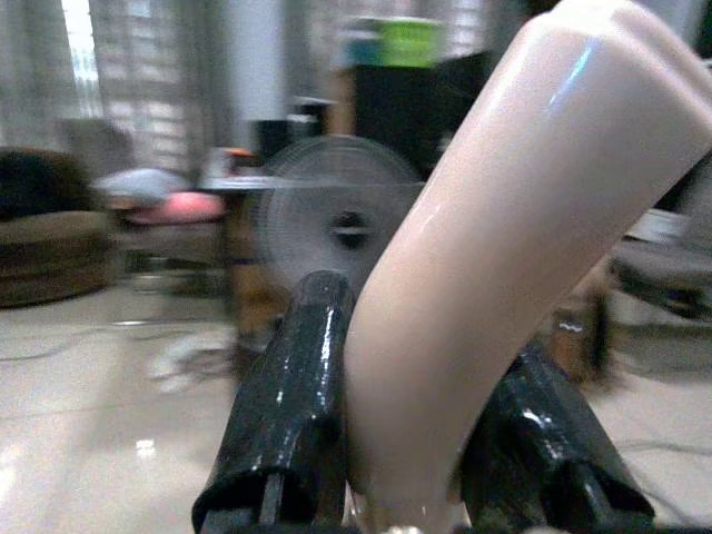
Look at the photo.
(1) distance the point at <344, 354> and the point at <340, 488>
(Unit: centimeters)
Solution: 1.8 centimeters
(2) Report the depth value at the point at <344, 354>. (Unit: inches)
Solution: 2.6 inches
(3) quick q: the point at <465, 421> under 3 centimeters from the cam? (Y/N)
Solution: N
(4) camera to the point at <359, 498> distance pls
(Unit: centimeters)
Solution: 6.9 centimeters
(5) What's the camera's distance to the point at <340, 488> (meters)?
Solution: 0.060 meters
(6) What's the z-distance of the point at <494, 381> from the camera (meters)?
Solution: 0.061 meters
